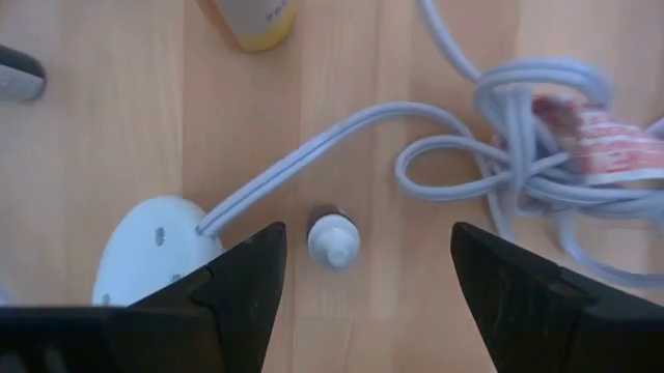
If a vertical crop line were drawn between the white disc and the bottle at column 333, row 239, which side, left or right, should you keep to retain the bottle at column 333, row 239? Right
For someone standing opposite the camera and facing it, is the white disc to their right or left of the bottle at column 333, row 239? Right
